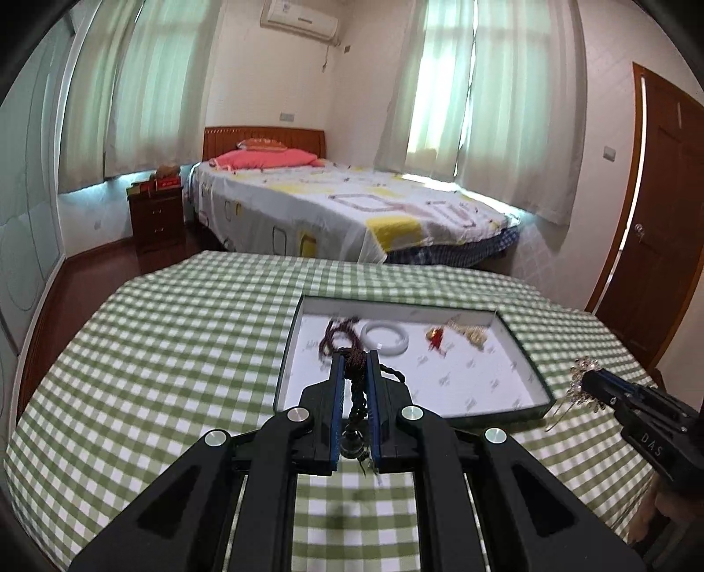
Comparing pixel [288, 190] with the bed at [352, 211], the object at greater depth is pixel [288, 190].
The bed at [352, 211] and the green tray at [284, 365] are 22.5in apart.
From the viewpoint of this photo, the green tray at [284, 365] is 11.0in away.
